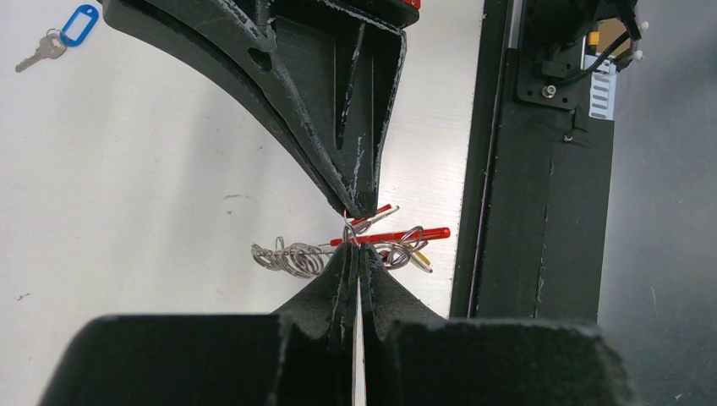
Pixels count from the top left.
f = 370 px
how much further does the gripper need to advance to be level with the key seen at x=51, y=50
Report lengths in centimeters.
27.9cm

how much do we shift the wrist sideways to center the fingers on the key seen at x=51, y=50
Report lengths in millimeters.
Left: 322mm

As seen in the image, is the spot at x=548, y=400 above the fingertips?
No

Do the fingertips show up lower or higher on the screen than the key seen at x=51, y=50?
Lower

